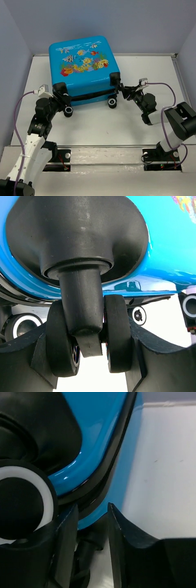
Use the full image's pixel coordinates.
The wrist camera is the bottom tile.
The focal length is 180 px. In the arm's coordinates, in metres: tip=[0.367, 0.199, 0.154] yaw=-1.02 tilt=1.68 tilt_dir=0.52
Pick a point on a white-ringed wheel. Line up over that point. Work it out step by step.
White-ringed wheel: at (8, 504)
Going straight down, the gripper lands at: (126, 565)
Gap right in the picture ≈ -0.030 m
Gap up in the picture ≈ -0.030 m, ignoring height (the point only appears above the landing spot because of the viewpoint)
Picture right, in the arm's axes = (cos(yaw), sin(yaw)) = (cos(-1.02), sin(-1.02)) = (0.523, -0.852)
Picture up, in the arm's axes = (-sin(yaw), cos(yaw)) = (0.852, 0.523)
Move = gap right * picture right + gap up * picture up = -0.030 * (0.523, -0.852) + (-0.030) * (0.852, 0.523) = (-0.041, 0.010) m
New position = tip + move = (0.367, 0.199) + (-0.041, 0.010) = (0.326, 0.209) m
Distance to move = sqrt((-0.041)^2 + 0.010^2) = 0.042 m
Lined up before the move (within 0.02 m)? 0.042 >= 0.02, so no
